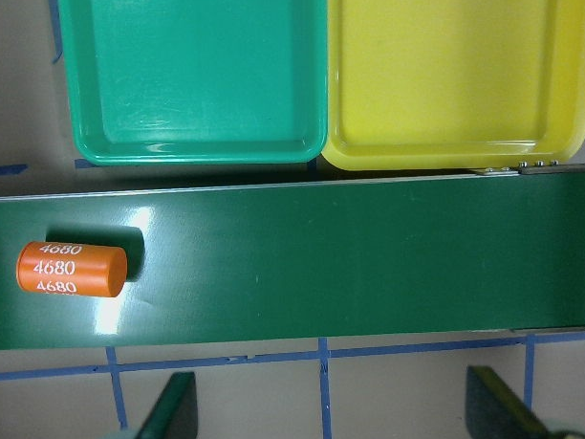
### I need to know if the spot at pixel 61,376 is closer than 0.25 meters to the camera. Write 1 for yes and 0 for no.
0

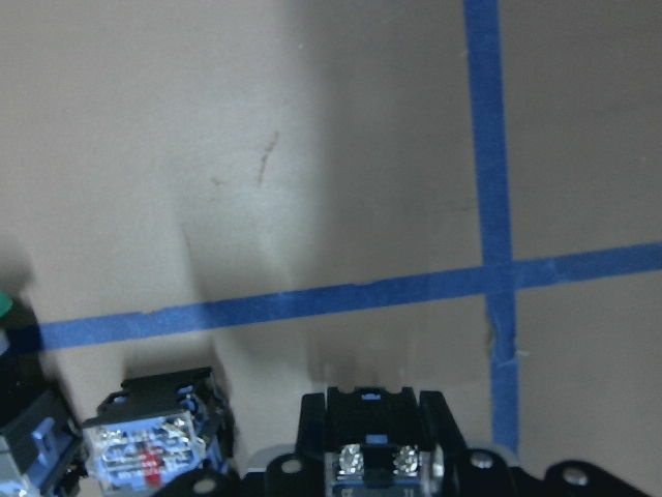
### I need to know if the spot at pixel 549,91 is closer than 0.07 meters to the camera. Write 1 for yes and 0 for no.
0

